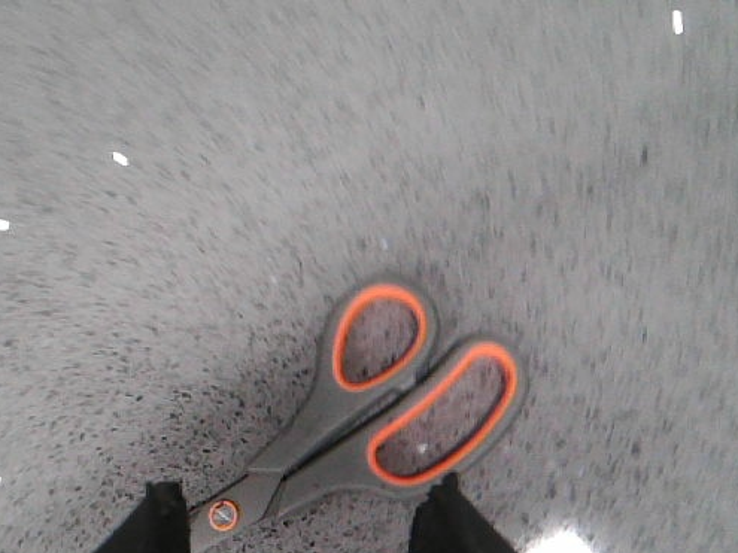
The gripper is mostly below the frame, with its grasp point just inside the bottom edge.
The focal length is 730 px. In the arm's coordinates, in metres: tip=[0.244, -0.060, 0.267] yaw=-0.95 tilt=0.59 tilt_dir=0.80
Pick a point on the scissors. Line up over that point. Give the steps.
Scissors: at (322, 455)
Where the gripper would land: (339, 514)
Offset right in the picture ≈ -0.006 m
Offset up in the picture ≈ 0.020 m
Picture right, in the arm's axes = (cos(yaw), sin(yaw)) = (cos(-0.95), sin(-0.95)) = (0.582, -0.813)
Picture up, in the arm's axes = (-sin(yaw), cos(yaw)) = (0.813, 0.582)
Move = offset right × picture right + offset up × picture up = -0.006 × (0.582, -0.813) + 0.020 × (0.813, 0.582) = (0.013, 0.017) m
New position = tip + move = (0.244, -0.060) + (0.013, 0.017) = (0.257, -0.043) m
Length of the move = √(0.013² + 0.017²) = 0.021 m
Lined up before moving (within 0.02 m)? 0.021 ≥ 0.02, so no
